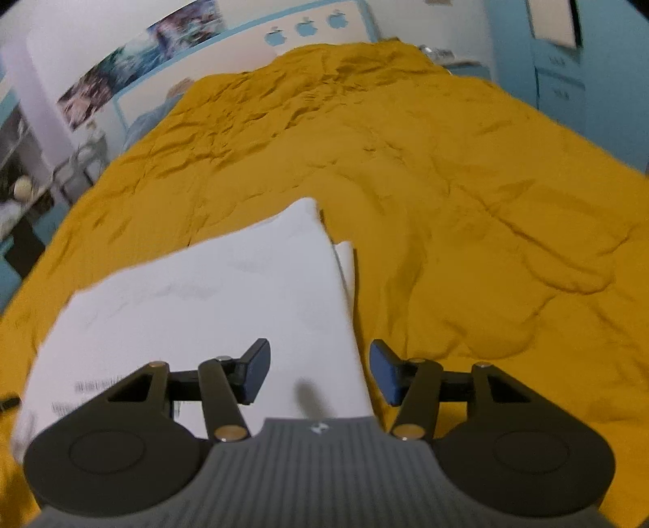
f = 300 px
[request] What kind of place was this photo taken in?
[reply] It looks like a bedroom with light blue furniture.
[request] Could you estimate how far the spot at <312, 14> is from the camera? (in centimetres) Answer in JSON.
[reply] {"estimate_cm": 119.1}
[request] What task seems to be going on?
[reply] Probably folding or handling a white cloth
[request] I'm wondering how far the spot at <195, 169> is from the rumpled cover at <467, 203>. (in centimetres) Answer in JSON.
[reply] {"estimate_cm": 70.3}
[request] the rumpled cover at <467, 203> further from lens than the spot at <423, 68>
Answer in JSON.
[reply] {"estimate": false}
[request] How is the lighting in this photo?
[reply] The scene is evenly lit and clear enough to see, with soft shadows.
